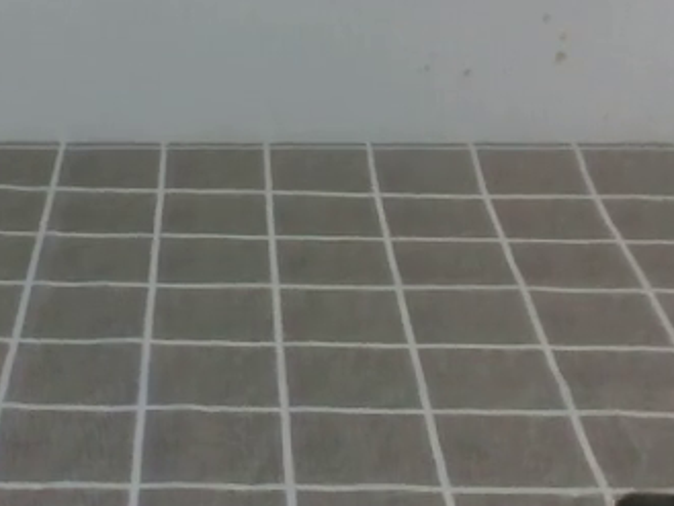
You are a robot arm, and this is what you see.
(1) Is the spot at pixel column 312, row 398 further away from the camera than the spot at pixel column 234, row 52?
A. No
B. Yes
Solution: A
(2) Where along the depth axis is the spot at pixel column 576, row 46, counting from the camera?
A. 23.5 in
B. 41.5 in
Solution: A
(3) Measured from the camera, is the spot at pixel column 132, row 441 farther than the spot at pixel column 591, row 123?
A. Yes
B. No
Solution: B
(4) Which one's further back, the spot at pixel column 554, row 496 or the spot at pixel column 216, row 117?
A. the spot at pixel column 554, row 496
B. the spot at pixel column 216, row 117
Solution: B
